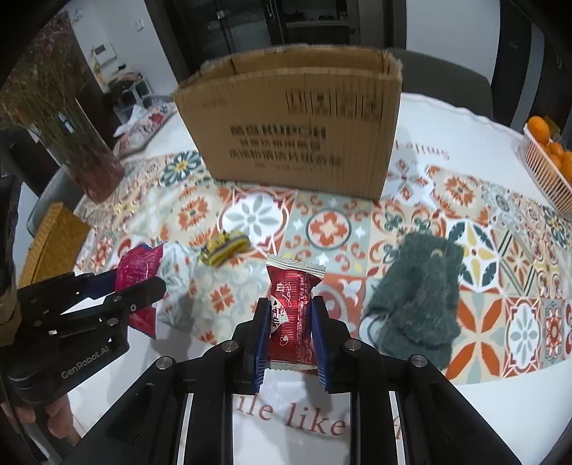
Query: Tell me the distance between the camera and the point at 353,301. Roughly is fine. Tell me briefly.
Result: It's 20 centimetres away.
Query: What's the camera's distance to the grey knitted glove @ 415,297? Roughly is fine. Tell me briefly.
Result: Approximately 14 centimetres.
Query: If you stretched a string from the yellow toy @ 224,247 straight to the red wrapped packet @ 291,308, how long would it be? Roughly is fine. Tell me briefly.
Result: I get 14 centimetres.
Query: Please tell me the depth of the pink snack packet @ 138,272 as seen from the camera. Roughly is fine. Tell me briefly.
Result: It's roughly 14 centimetres from the lens.
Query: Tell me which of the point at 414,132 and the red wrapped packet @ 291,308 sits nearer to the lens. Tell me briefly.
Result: The red wrapped packet @ 291,308, I think.
